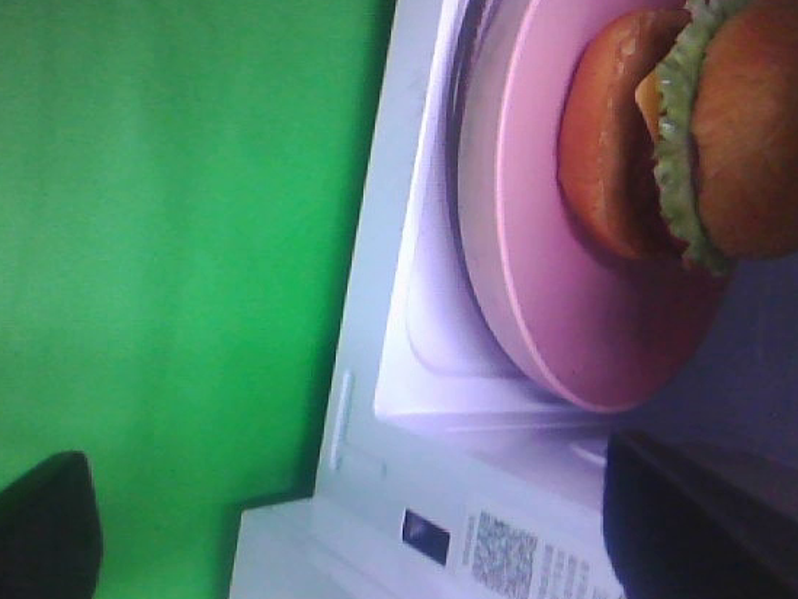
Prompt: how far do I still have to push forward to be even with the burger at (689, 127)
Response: 15.6 cm

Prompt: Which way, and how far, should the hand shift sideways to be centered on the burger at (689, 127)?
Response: right: 12.4 cm

